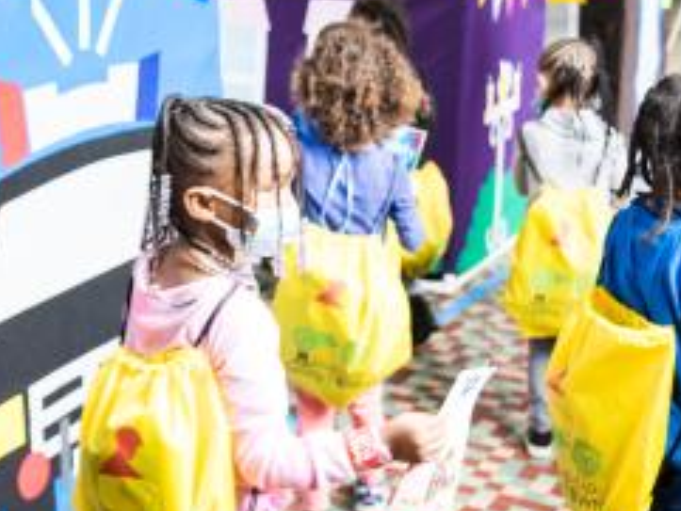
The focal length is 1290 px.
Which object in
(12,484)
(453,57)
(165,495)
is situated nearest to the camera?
(165,495)

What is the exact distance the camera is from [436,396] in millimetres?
3712

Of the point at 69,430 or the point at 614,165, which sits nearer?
the point at 69,430

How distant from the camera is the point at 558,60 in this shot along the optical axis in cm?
334

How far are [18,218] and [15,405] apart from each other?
0.35 meters

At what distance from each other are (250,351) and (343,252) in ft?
3.18

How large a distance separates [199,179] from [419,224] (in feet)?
4.37

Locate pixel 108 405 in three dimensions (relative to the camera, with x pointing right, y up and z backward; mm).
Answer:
(-266, -171, -1477)

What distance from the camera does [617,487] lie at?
200 centimetres

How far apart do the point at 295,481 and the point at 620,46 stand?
16.6 feet

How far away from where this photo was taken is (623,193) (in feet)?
7.09

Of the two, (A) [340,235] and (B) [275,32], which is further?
(B) [275,32]

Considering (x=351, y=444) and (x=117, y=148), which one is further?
(x=117, y=148)

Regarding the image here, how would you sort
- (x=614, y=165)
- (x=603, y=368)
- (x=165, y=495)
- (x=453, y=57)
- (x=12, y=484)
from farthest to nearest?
(x=453, y=57) > (x=614, y=165) > (x=12, y=484) > (x=603, y=368) > (x=165, y=495)

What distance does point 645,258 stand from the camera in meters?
2.03

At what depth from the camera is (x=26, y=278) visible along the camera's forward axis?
7.82ft

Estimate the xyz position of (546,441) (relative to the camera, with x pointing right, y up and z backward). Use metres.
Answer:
(0.53, -0.48, -3.38)

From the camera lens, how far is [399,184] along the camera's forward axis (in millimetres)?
2792

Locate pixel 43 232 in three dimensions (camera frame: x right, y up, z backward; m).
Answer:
(-0.56, 0.04, -2.42)

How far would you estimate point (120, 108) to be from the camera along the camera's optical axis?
2.61m

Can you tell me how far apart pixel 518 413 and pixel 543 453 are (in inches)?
10.4

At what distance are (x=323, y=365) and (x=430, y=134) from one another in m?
2.08

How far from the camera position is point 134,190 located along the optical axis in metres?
2.69
